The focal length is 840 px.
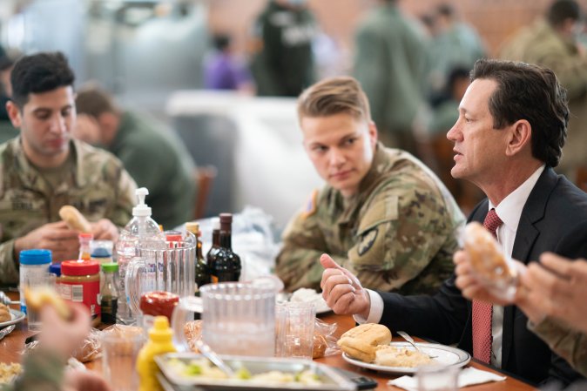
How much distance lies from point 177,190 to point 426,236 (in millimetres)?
2541

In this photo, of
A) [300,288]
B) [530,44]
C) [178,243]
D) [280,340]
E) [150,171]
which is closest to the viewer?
[280,340]

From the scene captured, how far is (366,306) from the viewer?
2.38 meters

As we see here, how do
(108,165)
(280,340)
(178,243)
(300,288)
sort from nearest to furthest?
(280,340)
(178,243)
(300,288)
(108,165)

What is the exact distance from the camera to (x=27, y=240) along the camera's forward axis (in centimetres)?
295

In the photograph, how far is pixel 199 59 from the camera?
8578 mm

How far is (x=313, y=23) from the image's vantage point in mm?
7770

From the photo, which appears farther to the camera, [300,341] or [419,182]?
[419,182]

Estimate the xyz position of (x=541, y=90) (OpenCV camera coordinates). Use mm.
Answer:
(662, -282, 2252)

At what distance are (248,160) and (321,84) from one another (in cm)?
380

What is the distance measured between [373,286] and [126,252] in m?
0.80

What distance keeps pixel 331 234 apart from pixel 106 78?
5.33 metres

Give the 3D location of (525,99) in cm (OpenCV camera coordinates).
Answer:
(62, -26, 226)

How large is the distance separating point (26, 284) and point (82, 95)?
8.30 feet

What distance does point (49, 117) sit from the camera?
3207mm

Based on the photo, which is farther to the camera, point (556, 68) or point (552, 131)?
point (556, 68)

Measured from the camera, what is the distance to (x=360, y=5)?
44.1ft

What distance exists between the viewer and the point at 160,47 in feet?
27.1

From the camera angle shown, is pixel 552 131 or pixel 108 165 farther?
pixel 108 165

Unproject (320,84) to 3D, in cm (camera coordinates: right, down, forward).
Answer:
(10, -41, 308)

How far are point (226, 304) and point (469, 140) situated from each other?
923 millimetres

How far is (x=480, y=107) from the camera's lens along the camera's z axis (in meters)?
2.33

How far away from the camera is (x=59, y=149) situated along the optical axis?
10.7 ft
